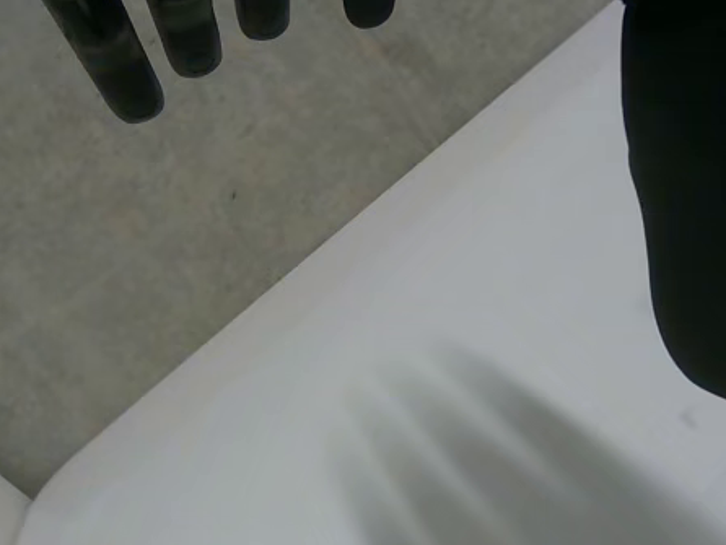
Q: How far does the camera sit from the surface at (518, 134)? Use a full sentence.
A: The distance from the camera to the surface at (518, 134) comes out to 56.5 cm.
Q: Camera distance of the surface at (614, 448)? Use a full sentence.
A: In camera coordinates, the surface at (614, 448) has a depth of 22.0 cm.
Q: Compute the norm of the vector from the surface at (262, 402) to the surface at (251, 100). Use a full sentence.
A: Measured point to point, the surface at (262, 402) and the surface at (251, 100) are 33.5 cm apart.
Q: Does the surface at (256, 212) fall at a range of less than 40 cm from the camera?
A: no
